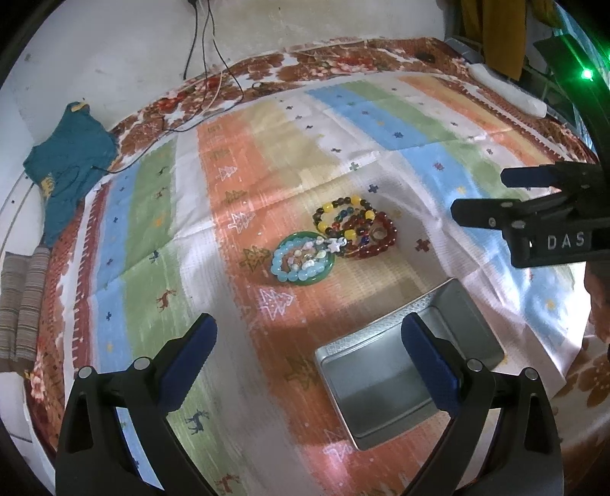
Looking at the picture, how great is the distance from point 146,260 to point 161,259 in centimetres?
3.8

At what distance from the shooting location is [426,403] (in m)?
0.173

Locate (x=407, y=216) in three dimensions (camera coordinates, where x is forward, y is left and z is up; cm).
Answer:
(29.2, -13.1, 4.7)

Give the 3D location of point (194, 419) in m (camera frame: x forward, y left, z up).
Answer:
(0.182, 0.124, -0.180)

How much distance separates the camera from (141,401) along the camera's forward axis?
0.048m

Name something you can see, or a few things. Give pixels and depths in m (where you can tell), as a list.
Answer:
- empty metal tin (400, 375): 0.196 m
- teal garment (64, 168)
- dark red bead bracelet (376, 238)

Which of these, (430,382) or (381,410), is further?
(381,410)

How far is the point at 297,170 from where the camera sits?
0.363 metres

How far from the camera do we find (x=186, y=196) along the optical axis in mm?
368

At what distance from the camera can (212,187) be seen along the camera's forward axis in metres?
0.372

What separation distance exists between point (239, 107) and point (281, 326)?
596 millimetres

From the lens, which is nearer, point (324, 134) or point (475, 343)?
point (475, 343)

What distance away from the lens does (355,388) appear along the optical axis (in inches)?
7.63

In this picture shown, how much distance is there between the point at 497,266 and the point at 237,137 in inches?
20.70

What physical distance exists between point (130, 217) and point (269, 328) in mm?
375

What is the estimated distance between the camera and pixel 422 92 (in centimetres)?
53.1

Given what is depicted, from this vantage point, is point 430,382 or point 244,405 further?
point 244,405

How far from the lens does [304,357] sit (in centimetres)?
21.8
